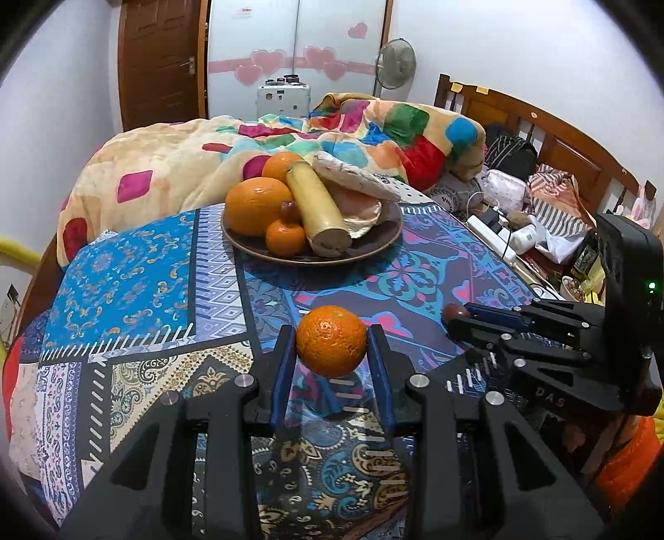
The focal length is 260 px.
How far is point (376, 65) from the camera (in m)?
1.31
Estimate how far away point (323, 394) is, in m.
0.14
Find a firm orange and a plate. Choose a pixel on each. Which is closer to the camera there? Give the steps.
Firm orange: pixel (330, 345), depth: about 10.6 cm
Plate: pixel (365, 249), depth: about 22.9 cm
Comparison: 10.6 < 22.9
Closer to the camera: firm orange
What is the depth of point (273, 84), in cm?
137.8
